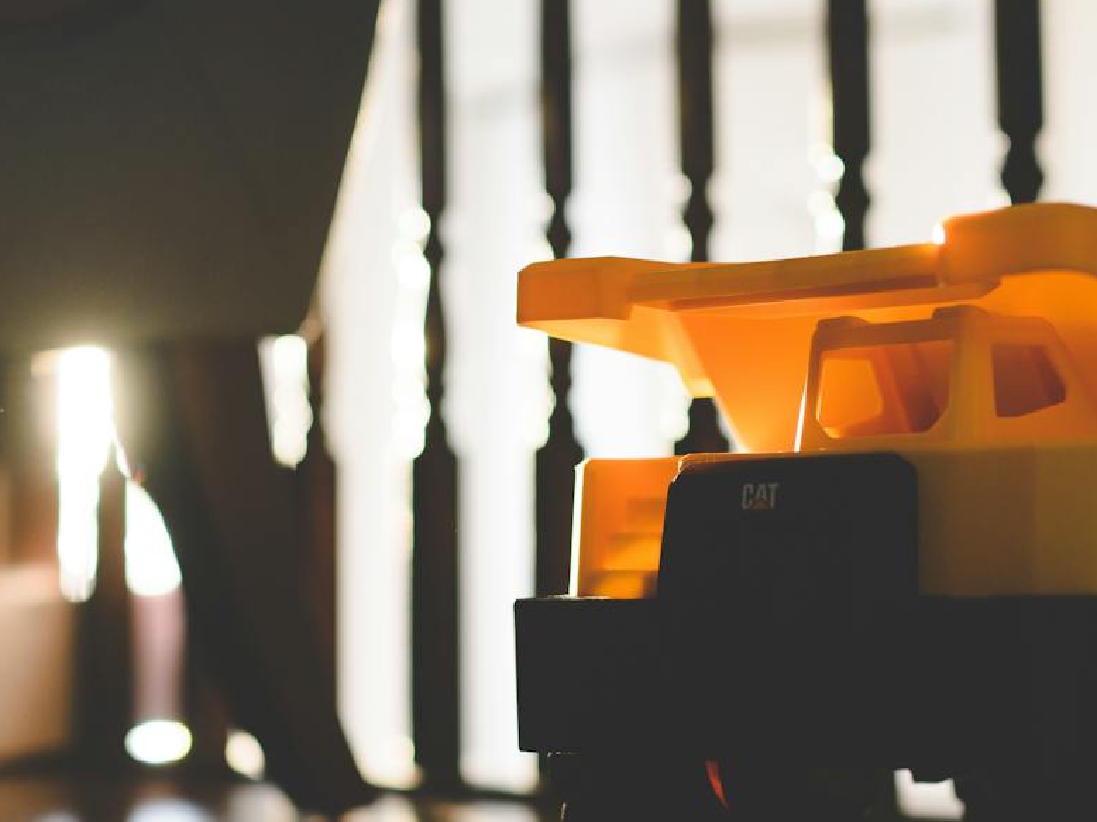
What's the depth to the black truck bumper, in centimeters? Leave out the unit. -> 80.4
